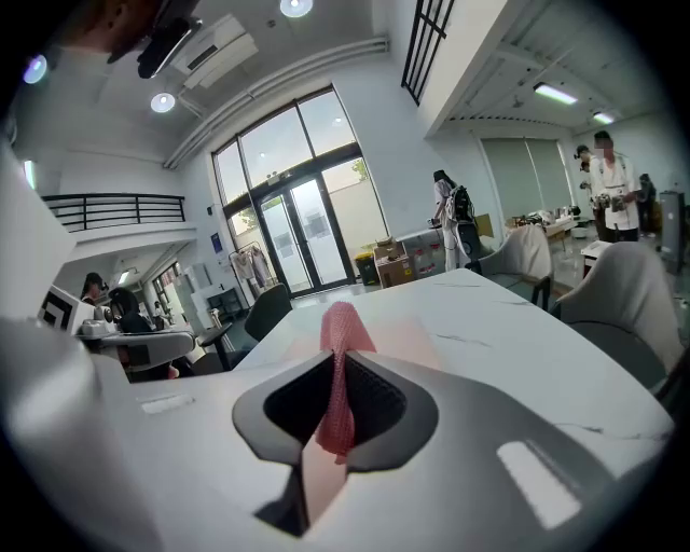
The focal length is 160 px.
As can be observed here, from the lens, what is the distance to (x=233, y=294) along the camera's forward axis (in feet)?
11.159

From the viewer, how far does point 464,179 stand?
7.125ft

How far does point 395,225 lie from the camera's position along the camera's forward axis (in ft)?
8.466

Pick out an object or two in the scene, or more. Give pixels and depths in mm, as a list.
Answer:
- cloth [340, 377]: 89 mm

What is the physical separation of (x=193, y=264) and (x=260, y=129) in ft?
12.221

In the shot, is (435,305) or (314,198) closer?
(435,305)

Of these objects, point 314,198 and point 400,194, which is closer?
point 400,194

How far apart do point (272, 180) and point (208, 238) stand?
206.9 centimetres

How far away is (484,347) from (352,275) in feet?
9.708

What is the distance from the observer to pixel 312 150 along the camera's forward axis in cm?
267.3

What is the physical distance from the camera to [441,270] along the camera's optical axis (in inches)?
82.55

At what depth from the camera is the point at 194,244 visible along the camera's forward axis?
332.1cm

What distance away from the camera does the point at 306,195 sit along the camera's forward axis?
296.2 centimetres

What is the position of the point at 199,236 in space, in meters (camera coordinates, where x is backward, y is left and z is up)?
(-3.231, 3.510, 0.868)

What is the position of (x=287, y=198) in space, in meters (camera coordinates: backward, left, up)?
(-3.000, 1.100, 1.446)

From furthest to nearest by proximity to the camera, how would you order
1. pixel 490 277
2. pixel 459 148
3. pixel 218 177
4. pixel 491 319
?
1. pixel 218 177
2. pixel 459 148
3. pixel 490 277
4. pixel 491 319

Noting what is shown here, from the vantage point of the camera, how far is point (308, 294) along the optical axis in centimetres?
339.0

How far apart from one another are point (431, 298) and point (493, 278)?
0.774 meters
